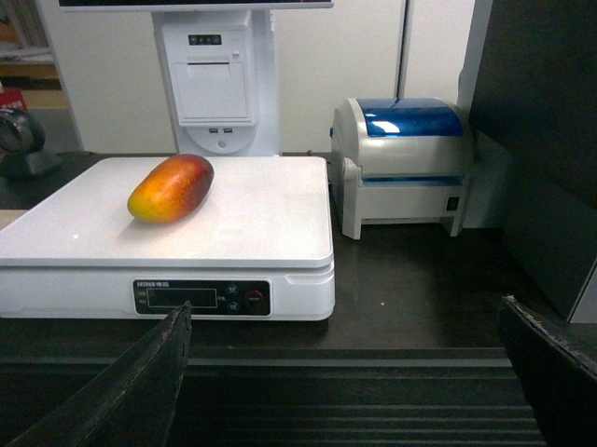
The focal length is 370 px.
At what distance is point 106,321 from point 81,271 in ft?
0.22

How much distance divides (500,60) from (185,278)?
1.312 feet

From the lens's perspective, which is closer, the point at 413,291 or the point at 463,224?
the point at 413,291

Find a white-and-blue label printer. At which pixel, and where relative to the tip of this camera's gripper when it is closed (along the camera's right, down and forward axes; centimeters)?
(401, 163), offset (11.4, -11.0, 38.0)

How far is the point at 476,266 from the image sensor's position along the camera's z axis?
0.48 meters

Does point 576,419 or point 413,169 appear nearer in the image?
point 576,419

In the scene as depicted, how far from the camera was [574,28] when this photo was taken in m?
0.29

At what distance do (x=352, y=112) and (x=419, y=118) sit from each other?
0.290 ft

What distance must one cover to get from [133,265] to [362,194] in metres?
0.29

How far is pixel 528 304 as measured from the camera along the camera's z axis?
41.8cm

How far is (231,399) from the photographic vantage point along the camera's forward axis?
40.5 cm

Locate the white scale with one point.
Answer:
(253, 223)

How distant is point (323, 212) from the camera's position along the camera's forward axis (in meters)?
0.43

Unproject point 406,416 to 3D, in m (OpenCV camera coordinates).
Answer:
(0.113, 0.210, 0.424)

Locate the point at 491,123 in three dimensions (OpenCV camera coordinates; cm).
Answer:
(21.4, -12.5, 43.2)

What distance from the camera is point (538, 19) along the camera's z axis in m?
0.33

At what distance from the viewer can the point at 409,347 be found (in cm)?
37.5

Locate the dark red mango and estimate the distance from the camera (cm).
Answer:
(173,187), 38.2 cm

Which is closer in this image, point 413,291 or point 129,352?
point 129,352

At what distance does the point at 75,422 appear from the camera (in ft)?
0.22
